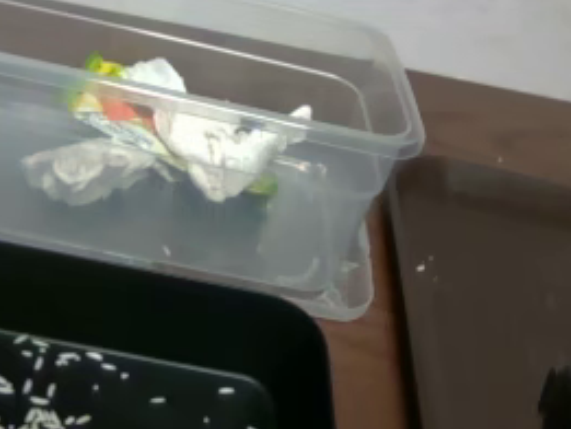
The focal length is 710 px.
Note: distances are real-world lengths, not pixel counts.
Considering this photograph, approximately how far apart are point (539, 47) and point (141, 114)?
0.459 m

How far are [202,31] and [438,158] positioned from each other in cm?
19.5

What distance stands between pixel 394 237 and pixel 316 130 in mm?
138

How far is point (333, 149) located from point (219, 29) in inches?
5.19

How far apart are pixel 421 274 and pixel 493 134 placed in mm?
214

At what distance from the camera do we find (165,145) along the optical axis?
1.014 ft

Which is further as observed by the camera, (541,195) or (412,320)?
(541,195)

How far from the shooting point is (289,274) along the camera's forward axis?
14.08 inches

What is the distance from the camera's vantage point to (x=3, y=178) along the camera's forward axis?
0.318 m

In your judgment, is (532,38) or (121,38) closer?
(121,38)

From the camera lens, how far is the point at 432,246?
425mm

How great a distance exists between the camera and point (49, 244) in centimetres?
33.5

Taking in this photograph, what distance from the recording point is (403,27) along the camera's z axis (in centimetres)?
62.0

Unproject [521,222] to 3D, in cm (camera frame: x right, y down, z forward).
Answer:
(15.0, 0.4, 47.4)

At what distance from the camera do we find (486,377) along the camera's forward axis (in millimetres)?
351

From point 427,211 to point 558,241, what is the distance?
0.279 ft

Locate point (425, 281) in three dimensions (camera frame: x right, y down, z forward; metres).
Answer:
(0.074, 0.035, 0.397)

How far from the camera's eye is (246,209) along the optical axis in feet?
1.085

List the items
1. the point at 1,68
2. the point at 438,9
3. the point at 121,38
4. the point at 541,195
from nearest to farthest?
the point at 1,68 < the point at 121,38 < the point at 541,195 < the point at 438,9

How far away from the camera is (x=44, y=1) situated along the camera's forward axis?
386 millimetres

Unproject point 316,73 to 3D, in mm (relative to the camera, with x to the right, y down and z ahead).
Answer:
(17, -81, 404)

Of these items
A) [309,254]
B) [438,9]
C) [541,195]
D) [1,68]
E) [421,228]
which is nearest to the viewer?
[1,68]

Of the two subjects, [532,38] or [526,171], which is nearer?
[526,171]
